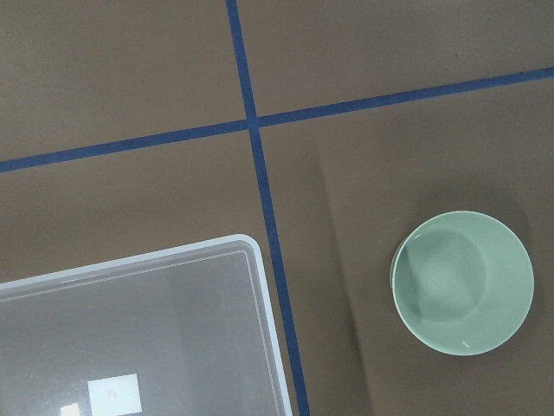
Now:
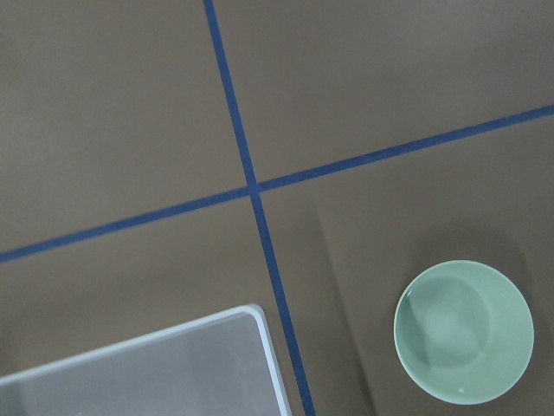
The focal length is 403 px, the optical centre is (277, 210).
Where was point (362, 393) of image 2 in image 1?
[350, 341]
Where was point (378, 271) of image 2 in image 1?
[378, 219]
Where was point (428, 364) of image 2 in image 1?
[420, 316]
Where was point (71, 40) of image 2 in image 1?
out of view
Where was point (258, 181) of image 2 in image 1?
[258, 115]
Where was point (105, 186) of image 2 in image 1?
[91, 106]
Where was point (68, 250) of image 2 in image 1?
[47, 172]
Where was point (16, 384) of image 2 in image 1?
out of view
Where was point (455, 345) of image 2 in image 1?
[450, 299]
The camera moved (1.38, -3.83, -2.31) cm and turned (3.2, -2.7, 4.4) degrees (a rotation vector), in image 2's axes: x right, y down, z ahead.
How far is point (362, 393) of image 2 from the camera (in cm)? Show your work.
Match in image 1: (350, 341)
Lens distortion: small
With the camera's turn undone = (350, 341) rotated by (-3.2, 2.7, -4.4) degrees = (383, 361)
Parallax in y = 361 - 393 = -32 px
Pixels from centre = 361 - 210 = 151 px
Depth = (focal length · move down - pixels from centre · move ahead) / parallax = (403 · (-3.83) - 151 · (-2.31)) / (-32) = (-1543.49 - (-348.81)) / (-32) = -1194.68 / (-32) = 37.3 cm
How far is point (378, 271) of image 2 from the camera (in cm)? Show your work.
Match in image 1: (378, 219)
Lens distortion: small
With the camera's turn undone = (378, 219) rotated by (-3.2, 2.7, -4.4) degrees = (400, 233)
Parallax in y = 233 - 271 = -38 px
Pixels from centre = 233 - 210 = 23 px
Depth = (focal length · move down - pixels from centre · move ahead) / parallax = (403 · (-3.83) - 23 · (-2.31)) / (-38) = (-1543.49 - (-53.13)) / (-38) = -1490.36 / (-38) = 39.2 cm
